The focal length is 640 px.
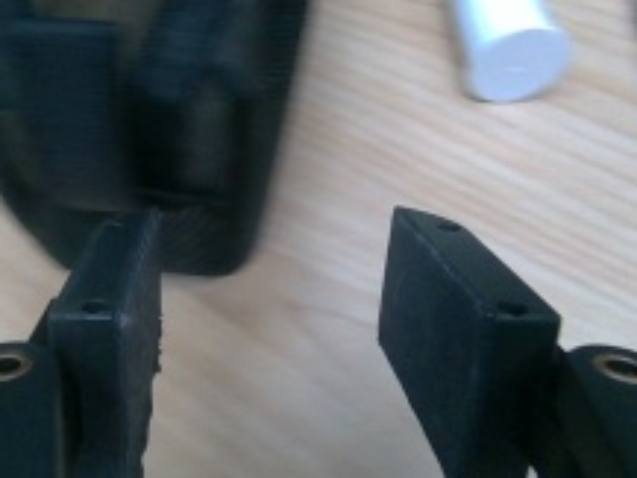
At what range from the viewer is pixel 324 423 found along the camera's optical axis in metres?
0.145

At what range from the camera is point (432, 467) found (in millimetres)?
141

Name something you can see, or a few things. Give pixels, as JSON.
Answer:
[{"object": "black pencil case", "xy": [139, 60]}]

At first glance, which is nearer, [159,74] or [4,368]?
[4,368]

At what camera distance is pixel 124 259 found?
0.084 metres

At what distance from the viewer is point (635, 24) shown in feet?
0.741

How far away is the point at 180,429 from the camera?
14.1 cm

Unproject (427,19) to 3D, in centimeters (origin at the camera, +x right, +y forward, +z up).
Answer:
(3.5, 22.4, 7.5)

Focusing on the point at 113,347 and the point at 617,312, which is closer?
the point at 113,347

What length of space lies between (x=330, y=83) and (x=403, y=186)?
45 mm

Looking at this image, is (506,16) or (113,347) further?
(506,16)

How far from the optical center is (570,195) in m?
0.185

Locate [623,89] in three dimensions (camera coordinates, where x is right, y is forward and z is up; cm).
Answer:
(9.0, 20.9, 4.5)

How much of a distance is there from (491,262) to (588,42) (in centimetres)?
16.0

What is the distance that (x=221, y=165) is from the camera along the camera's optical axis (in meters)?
0.129

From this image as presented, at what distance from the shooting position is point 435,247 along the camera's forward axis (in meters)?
0.092
